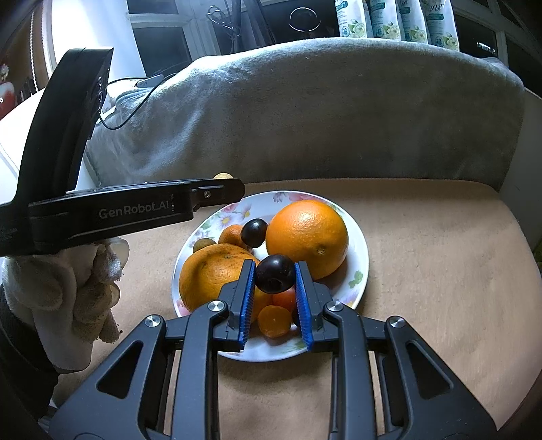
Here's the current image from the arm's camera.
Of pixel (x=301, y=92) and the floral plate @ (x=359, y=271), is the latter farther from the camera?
no
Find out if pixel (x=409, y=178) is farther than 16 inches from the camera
no
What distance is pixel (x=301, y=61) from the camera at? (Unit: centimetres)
~16.9 centimetres
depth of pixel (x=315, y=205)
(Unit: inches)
~5.9 inches
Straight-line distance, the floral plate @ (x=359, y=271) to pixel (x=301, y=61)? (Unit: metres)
~0.203 metres
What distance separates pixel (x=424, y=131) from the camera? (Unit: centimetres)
~18.0 centimetres
